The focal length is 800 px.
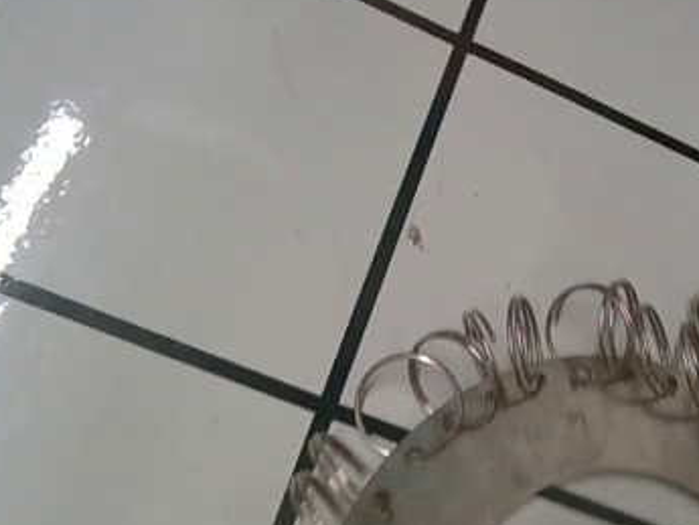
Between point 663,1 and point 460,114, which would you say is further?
point 663,1

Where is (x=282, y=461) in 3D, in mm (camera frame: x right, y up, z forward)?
(-14, -41, 163)

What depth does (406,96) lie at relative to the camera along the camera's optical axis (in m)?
0.198

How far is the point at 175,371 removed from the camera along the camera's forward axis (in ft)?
0.544

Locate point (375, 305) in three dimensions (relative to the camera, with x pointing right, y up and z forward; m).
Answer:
(0.006, -0.010, 0.178)

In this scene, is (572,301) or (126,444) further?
(572,301)

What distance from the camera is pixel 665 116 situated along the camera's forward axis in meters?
0.211

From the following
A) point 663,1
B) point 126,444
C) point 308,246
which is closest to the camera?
point 126,444

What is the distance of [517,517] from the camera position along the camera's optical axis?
16.8 cm

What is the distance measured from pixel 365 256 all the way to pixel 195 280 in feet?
0.123

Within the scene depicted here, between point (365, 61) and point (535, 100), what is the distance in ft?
0.145

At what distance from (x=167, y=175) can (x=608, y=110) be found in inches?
4.42

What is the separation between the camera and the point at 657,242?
19.8 cm

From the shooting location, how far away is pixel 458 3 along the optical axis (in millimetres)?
210

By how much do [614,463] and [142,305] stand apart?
0.109m

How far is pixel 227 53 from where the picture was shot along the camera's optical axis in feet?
0.631

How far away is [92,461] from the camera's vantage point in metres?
0.157

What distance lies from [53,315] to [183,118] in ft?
0.169

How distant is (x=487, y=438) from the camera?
6.72 inches

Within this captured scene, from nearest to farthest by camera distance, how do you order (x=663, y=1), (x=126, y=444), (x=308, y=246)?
(x=126, y=444)
(x=308, y=246)
(x=663, y=1)

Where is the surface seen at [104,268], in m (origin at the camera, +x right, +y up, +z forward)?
(-0.050, -0.002, 0.170)

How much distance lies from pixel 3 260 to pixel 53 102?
37 mm
